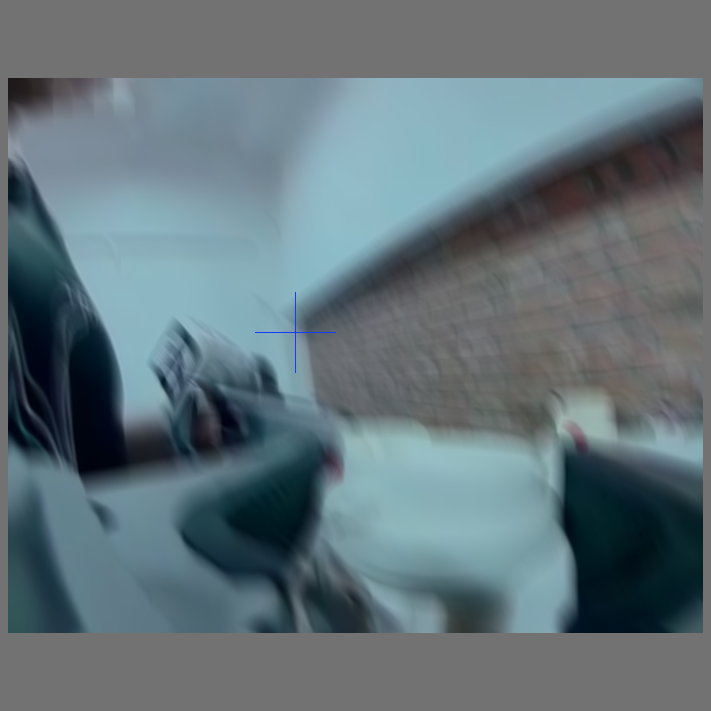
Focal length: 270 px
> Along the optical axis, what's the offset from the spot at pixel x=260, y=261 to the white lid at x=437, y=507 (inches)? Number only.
-92.6
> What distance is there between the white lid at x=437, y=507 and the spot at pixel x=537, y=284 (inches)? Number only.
28.3
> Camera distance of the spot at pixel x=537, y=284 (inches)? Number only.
22.6
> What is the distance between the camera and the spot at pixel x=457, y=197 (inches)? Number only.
23.8
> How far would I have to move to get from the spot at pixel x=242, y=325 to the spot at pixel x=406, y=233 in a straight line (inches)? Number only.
74.7
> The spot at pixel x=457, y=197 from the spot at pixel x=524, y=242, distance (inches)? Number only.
9.1
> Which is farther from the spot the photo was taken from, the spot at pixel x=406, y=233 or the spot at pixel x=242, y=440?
spot at pixel x=406, y=233
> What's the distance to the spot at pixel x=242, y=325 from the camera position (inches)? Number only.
92.2
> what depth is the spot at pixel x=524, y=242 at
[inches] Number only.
22.9
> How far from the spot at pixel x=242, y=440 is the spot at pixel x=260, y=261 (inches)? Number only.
99.6
